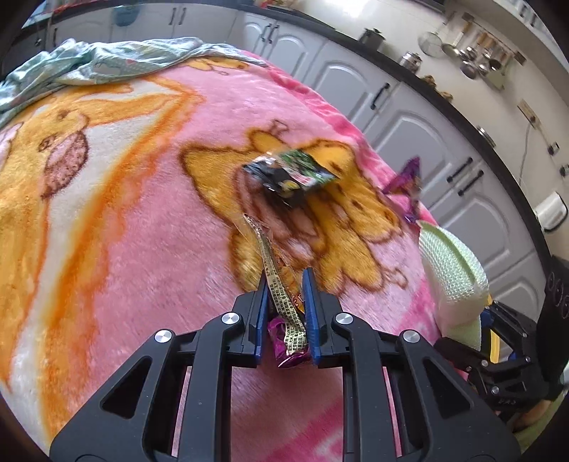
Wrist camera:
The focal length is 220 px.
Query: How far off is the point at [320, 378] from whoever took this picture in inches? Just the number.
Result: 4.1
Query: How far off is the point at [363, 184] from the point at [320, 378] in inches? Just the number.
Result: 8.1
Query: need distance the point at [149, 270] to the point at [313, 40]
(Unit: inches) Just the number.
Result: 43.9
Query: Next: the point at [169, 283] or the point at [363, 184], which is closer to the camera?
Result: point at [169, 283]
